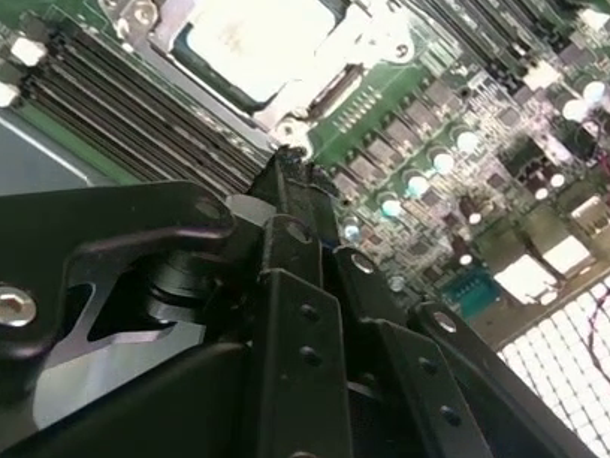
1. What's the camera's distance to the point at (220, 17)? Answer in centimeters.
20.7 cm
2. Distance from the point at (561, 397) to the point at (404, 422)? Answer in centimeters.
17.4 cm
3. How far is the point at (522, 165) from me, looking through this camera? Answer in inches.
10.1 in
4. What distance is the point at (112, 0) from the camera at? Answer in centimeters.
21.0 cm
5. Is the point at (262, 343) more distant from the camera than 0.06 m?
yes
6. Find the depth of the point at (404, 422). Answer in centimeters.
8.4 cm
